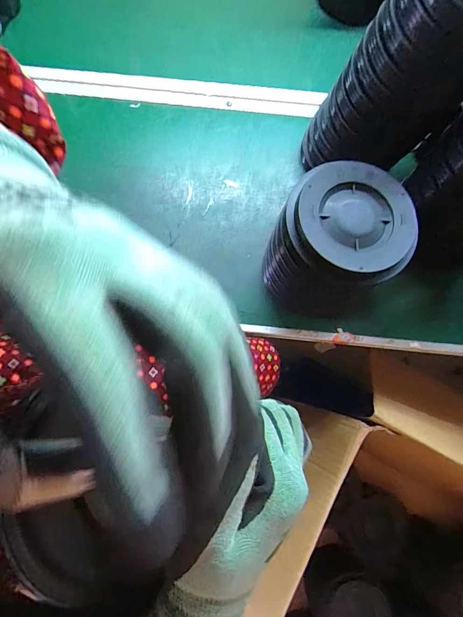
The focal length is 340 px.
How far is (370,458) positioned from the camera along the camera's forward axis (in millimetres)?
781

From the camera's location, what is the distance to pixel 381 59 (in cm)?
33.7

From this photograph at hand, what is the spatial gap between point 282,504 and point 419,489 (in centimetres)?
72.2

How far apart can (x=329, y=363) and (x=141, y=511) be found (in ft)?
2.467

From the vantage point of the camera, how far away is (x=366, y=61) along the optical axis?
360 millimetres

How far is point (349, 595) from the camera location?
570 millimetres

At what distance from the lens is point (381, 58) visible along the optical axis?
337 mm

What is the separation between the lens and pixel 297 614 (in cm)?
58.6

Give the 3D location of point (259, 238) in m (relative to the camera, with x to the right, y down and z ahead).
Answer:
(0.038, -0.093, 0.450)

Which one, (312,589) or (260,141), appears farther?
(312,589)

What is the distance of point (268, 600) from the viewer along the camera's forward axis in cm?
36.7

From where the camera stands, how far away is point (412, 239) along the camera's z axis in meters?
0.304

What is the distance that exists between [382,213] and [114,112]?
0.421m

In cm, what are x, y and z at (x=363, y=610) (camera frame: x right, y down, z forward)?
(21.8, 49.9, 55.8)

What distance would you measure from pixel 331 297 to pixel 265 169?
8.17 inches

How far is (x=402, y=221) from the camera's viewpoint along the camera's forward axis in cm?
31.0

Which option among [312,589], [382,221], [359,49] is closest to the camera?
[382,221]

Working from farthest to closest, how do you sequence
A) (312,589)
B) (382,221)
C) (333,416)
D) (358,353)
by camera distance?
1. (358,353)
2. (312,589)
3. (333,416)
4. (382,221)

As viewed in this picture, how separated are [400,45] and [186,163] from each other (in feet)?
0.910

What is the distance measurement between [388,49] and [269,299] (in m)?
0.281

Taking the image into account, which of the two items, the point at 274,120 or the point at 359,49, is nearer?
the point at 359,49

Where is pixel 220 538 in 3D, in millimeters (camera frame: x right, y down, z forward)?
(-5, 111, 163)

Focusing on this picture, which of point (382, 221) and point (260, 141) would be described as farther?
point (260, 141)
